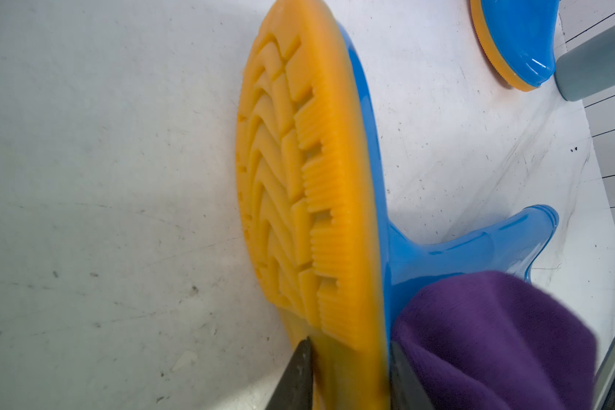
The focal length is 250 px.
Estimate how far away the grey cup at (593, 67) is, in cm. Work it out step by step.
Real size ≈ 7.3 cm
Edges: (582, 43), (603, 90)
Apparent size = sqrt((603 - 582)^2 + (90 - 43)^2) = 51 px
Distance = focal length * real size / apparent size = 250 * 7.3 / 51 = 35.8 cm
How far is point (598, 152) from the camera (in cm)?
50.7
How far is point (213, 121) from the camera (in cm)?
12.4
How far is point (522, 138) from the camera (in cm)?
30.5
